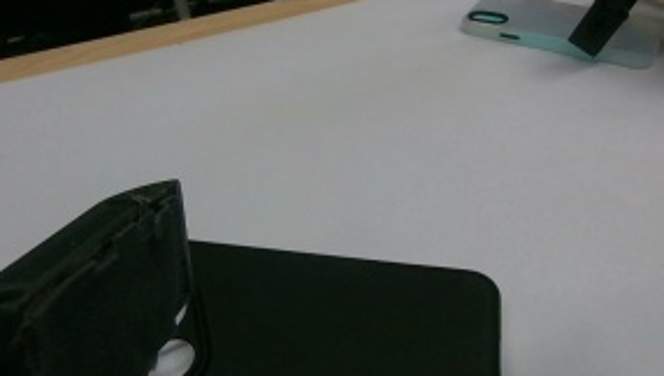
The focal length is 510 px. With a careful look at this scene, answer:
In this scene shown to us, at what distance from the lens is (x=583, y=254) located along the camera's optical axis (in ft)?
0.704

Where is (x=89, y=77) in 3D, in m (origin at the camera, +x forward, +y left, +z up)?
(0.380, 0.172, 0.079)

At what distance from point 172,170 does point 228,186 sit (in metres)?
0.037

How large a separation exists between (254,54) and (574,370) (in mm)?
311

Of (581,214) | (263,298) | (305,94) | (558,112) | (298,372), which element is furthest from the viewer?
(305,94)

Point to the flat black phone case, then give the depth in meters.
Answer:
[349, 349], 0.181 meters

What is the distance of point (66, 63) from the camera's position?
1.444 feet

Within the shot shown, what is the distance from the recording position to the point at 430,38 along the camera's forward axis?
39.2cm

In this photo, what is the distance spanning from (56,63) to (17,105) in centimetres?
10.1

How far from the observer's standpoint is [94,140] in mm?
317

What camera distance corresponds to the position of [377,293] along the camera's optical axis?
0.198m

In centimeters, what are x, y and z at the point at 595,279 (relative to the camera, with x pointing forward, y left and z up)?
(20.3, -11.2, -3.9)

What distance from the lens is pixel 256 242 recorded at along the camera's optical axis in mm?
240

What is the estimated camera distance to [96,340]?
6.5 centimetres

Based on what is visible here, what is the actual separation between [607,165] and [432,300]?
139mm

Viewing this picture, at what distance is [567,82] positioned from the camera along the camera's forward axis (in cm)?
32.6

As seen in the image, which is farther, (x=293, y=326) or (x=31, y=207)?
(x=31, y=207)

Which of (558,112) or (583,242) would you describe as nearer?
(583,242)
